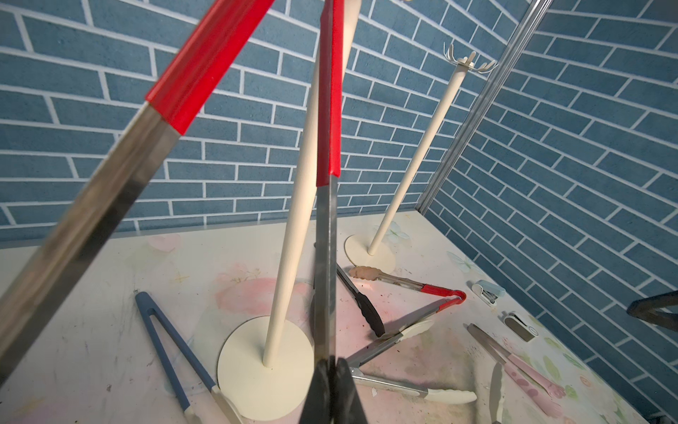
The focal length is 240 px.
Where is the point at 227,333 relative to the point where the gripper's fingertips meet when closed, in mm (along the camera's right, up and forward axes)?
(-160, -103, 273)

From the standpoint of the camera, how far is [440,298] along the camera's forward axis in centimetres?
57.4

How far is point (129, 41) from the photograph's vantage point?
319 mm

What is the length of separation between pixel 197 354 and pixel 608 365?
0.925 meters

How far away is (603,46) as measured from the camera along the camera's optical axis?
54.0 centimetres

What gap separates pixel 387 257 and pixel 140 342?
0.508 m

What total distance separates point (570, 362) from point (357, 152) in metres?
0.700

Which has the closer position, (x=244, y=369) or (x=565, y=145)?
(x=244, y=369)

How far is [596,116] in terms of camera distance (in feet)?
1.833

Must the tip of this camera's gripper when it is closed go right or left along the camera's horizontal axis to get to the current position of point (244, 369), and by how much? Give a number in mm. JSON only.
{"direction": "left", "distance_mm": 122}

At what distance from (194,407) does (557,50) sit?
1.019 metres

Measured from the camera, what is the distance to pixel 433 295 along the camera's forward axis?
1.883 feet

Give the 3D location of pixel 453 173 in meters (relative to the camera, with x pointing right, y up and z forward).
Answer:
(0.439, 0.179, 0.850)

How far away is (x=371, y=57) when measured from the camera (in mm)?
492

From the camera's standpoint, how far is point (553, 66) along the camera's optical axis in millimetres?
610

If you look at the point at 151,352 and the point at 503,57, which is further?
the point at 503,57

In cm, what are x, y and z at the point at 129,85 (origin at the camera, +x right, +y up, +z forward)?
(-29.3, 19.3, 34.5)

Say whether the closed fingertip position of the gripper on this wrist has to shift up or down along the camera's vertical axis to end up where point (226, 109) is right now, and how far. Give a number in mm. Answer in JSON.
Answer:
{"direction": "up", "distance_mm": 247}

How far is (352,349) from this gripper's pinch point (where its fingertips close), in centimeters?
34.9

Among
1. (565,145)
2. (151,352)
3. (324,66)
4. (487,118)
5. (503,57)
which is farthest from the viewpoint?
(487,118)

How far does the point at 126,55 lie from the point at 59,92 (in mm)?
97

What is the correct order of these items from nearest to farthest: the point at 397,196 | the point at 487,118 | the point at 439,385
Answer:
the point at 439,385
the point at 397,196
the point at 487,118

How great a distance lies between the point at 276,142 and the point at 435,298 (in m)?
0.496

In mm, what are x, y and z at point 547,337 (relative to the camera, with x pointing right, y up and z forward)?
(550, -261, 599)

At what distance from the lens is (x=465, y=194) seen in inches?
32.38

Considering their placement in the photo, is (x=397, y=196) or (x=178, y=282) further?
(x=397, y=196)

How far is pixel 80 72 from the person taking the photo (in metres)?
0.314
